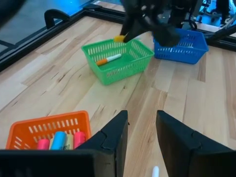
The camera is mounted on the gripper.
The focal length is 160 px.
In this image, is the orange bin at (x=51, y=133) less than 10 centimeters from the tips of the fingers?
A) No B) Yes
A)

